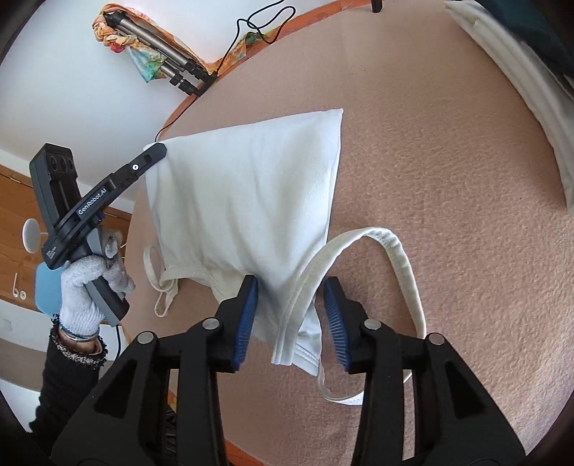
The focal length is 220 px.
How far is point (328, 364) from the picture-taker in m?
0.110

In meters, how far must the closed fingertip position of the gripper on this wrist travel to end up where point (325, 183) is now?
0.067

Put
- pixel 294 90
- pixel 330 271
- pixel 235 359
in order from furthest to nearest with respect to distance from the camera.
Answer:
pixel 294 90
pixel 330 271
pixel 235 359

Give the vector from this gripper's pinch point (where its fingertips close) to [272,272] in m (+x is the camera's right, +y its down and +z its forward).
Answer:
(-0.011, -0.008, 0.004)

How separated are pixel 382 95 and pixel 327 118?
0.048 metres

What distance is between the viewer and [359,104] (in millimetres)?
143

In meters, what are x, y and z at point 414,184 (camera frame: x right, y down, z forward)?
(0.071, -0.023, 0.108)

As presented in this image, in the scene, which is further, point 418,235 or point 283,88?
point 283,88

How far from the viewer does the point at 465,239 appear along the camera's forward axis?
3.39 inches

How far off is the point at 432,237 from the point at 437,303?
34 mm

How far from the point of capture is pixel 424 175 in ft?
0.347

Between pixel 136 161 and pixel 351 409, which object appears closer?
pixel 351 409

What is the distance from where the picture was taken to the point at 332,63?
0.173 metres

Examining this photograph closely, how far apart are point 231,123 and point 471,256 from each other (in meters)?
0.268

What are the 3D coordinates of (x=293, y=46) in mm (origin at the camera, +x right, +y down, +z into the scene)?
(8, -241, 225)

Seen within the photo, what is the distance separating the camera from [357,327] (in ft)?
0.250

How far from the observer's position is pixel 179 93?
1.561 ft

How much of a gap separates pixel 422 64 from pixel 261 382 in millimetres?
276

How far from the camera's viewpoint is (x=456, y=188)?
9.4cm

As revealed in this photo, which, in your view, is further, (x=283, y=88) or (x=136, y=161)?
(x=283, y=88)

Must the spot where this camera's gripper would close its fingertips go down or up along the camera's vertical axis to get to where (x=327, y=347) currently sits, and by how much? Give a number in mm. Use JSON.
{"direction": "down", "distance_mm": 34}

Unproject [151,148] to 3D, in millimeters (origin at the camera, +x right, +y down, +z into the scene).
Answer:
(-133, -75, 175)

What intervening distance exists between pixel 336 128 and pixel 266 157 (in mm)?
55

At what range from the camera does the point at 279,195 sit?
0.471 ft

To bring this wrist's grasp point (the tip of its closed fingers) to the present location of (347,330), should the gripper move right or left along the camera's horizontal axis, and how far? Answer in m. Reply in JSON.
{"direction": "right", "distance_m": 0.021}

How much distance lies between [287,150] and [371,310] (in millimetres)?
116

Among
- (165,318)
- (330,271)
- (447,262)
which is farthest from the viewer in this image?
(165,318)
